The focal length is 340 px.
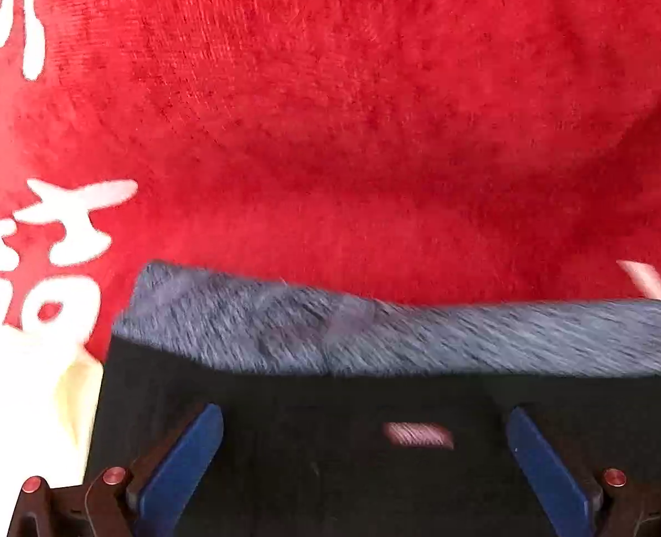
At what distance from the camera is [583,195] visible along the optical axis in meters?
0.115

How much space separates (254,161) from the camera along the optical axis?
0.139m

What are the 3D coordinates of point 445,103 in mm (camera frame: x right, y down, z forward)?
(37, -56, 100)

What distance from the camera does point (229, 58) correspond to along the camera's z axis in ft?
0.313

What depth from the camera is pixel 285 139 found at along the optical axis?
12.7 centimetres

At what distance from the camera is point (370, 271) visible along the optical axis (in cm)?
13.5

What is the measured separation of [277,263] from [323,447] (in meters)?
0.077

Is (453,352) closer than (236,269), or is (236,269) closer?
(453,352)

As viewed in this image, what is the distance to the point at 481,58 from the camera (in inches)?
3.21

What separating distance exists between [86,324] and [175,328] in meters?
0.082

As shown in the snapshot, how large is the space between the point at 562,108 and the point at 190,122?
137 millimetres

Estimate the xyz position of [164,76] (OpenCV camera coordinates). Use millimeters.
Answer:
(-63, -72, 101)

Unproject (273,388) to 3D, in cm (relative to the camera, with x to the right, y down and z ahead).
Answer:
(-2.1, 4.3, 11.6)

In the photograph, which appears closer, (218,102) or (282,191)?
(218,102)

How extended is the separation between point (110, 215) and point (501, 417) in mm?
229

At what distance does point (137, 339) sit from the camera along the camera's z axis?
0.431 feet

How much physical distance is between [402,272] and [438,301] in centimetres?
1.8

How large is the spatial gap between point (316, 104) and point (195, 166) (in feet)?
0.219

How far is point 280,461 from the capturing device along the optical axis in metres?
0.102

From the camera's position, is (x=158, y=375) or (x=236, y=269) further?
(x=236, y=269)

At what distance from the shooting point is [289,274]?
0.462ft
